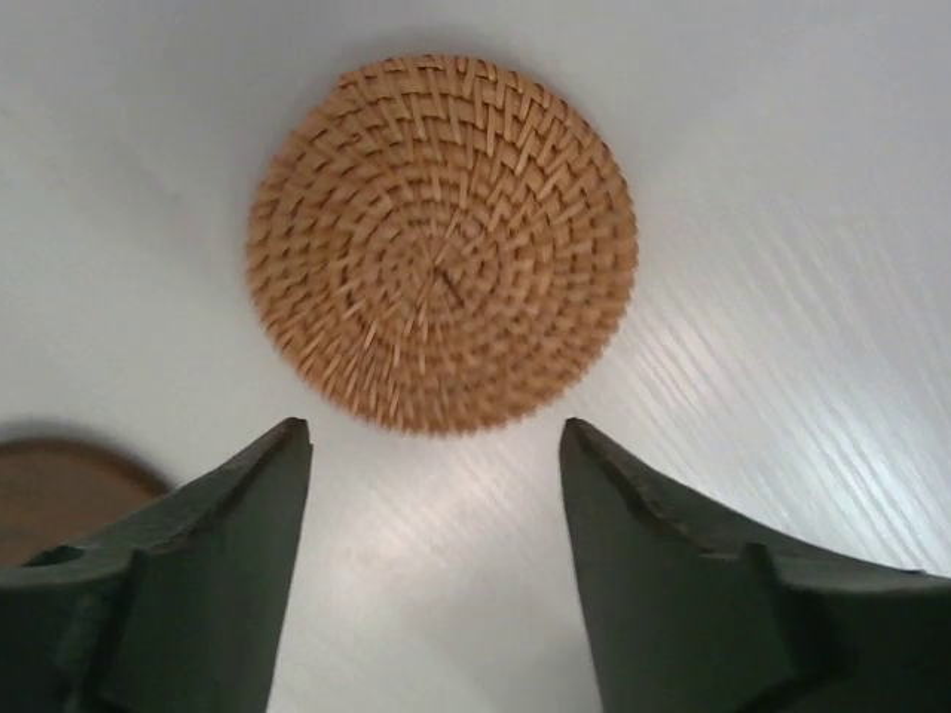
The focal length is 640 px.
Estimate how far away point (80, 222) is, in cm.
16.6
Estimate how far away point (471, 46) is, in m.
0.142
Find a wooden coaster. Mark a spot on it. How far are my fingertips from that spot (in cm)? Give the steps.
Where the fingertips would meet: pixel (435, 429), depth: about 14.9 cm
Wooden coaster: pixel (443, 236), depth: about 16.1 cm
Forward = object depth - fingertip depth = 16.1 - 14.9 = 1.2 cm
Right of the fingertips: about 0.2 cm
Down from the fingertips: about -4.7 cm
Straight-line distance = sqrt(forward^2 + right^2 + down^2) = sqrt(1.2^2 + 0.2^2 + (-4.7)^2) = 4.9 cm
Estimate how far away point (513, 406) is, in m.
0.183
